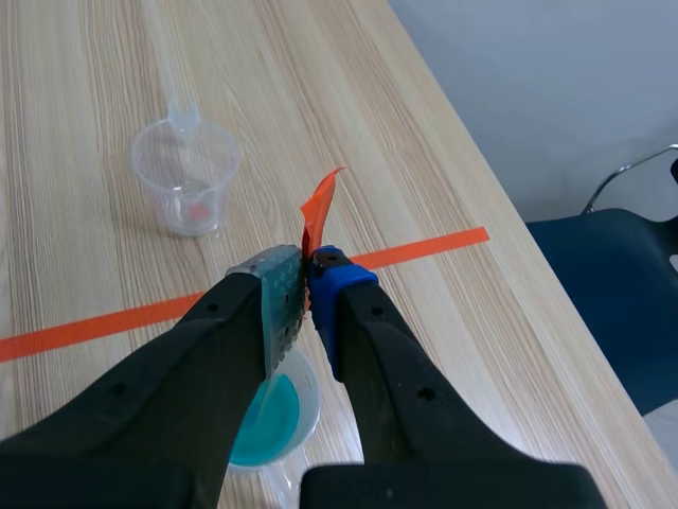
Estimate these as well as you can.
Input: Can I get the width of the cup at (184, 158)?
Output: 4 inches
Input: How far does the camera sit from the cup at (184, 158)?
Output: 18 inches
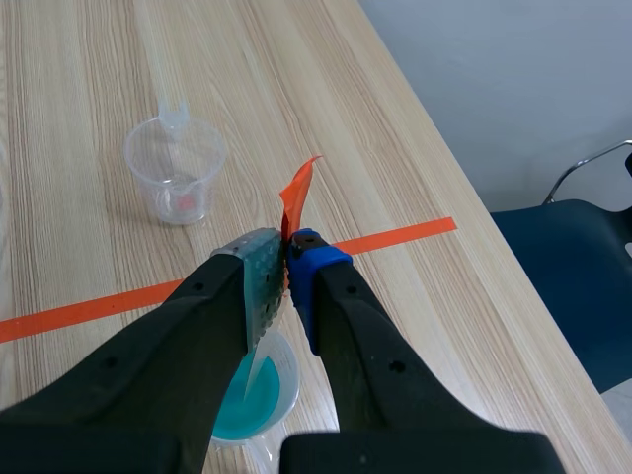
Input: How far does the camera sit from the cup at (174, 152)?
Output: 19 inches
